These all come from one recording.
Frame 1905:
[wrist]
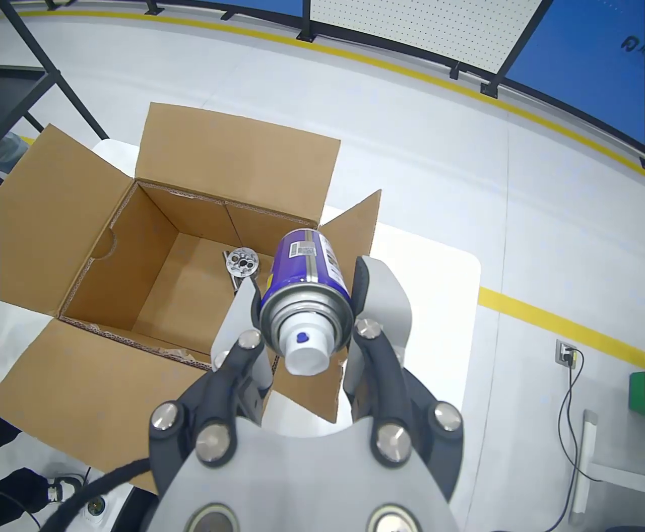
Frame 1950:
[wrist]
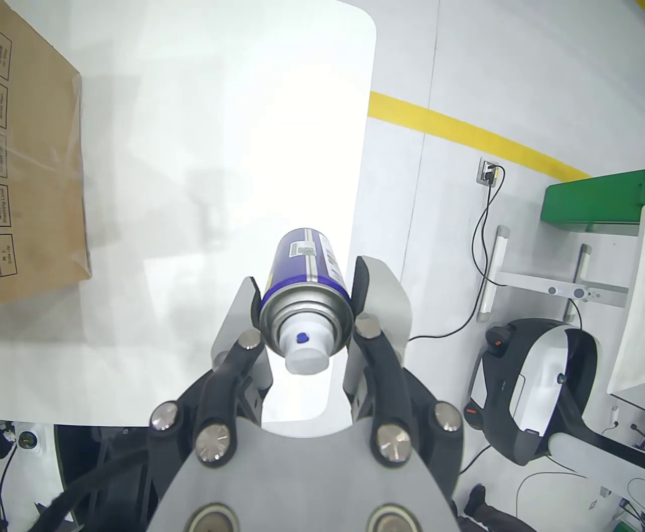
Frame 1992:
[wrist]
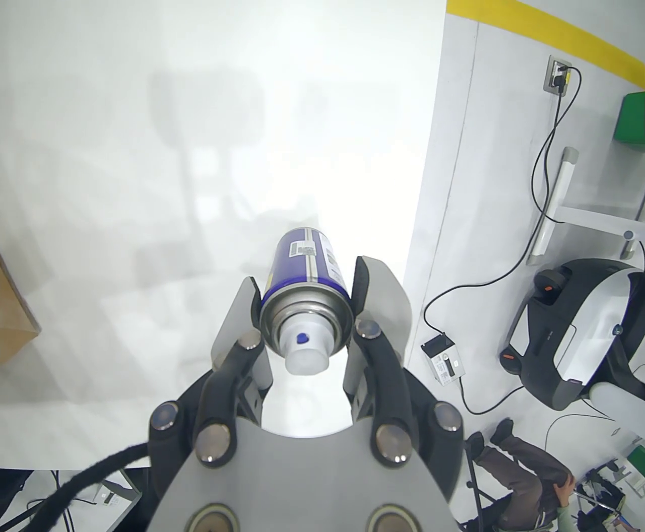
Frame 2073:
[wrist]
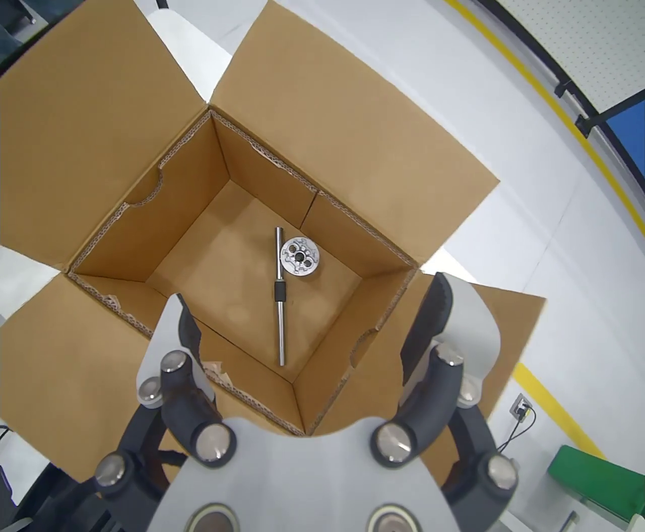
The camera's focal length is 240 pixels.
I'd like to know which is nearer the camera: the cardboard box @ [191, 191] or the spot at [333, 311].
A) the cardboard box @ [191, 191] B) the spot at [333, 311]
A)
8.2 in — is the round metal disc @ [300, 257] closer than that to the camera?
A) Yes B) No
B)
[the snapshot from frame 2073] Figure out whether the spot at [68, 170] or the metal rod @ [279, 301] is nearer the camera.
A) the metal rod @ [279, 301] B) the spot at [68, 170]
B)
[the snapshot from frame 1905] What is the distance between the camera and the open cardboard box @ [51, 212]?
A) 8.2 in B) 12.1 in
B)
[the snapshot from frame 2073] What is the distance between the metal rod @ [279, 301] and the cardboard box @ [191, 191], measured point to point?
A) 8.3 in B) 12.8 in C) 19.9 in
A)
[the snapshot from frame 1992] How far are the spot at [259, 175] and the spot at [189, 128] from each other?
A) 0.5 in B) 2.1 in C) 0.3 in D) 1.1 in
B)
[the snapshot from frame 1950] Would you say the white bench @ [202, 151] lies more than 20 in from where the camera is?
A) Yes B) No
B)
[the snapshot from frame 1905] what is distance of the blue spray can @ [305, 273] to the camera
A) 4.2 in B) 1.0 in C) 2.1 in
A)
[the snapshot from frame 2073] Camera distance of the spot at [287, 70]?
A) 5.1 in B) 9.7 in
B)
